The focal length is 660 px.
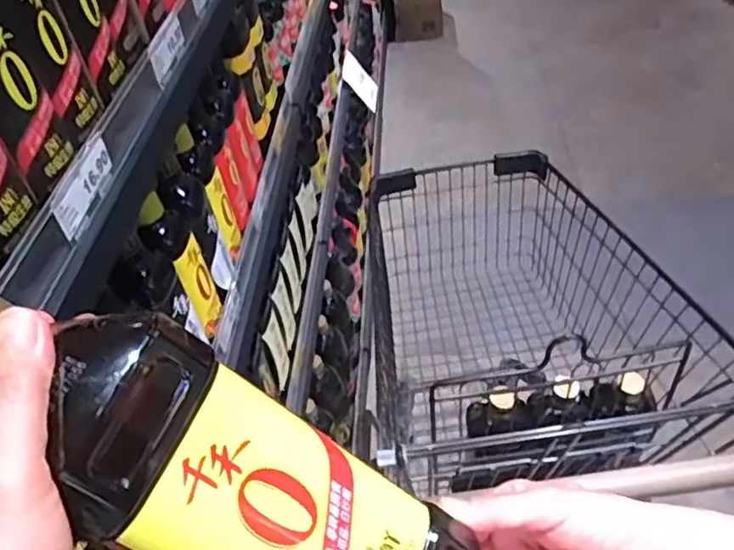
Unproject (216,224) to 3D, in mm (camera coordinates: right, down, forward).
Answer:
(-174, -58, 763)

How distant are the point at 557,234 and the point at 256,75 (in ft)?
1.938

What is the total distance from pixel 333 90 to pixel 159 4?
1134 millimetres

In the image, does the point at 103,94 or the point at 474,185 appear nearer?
the point at 103,94

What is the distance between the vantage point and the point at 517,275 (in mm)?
1340

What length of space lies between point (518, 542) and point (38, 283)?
33.5 cm

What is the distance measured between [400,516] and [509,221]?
1012 millimetres

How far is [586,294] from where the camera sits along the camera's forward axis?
1.094 meters

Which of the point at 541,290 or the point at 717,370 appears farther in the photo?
the point at 541,290

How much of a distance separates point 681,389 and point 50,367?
0.812 metres

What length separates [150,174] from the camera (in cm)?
64.9

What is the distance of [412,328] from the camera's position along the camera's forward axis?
4.207ft

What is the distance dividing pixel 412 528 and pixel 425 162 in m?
2.605

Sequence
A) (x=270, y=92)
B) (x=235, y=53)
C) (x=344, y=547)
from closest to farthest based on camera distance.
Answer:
(x=344, y=547)
(x=235, y=53)
(x=270, y=92)

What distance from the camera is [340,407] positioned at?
1380 mm

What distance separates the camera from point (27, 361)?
0.222m

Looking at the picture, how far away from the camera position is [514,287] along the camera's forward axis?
4.313 ft

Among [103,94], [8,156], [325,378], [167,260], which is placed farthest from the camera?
[325,378]

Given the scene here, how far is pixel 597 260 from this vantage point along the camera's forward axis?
1.029 m

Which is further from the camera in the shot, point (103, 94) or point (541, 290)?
point (541, 290)

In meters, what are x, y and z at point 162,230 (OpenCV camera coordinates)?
(-0.207, -0.045, 0.670)

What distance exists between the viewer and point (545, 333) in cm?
124.3

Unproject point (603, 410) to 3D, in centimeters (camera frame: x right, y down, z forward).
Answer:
(33.1, 18.9, 92.3)
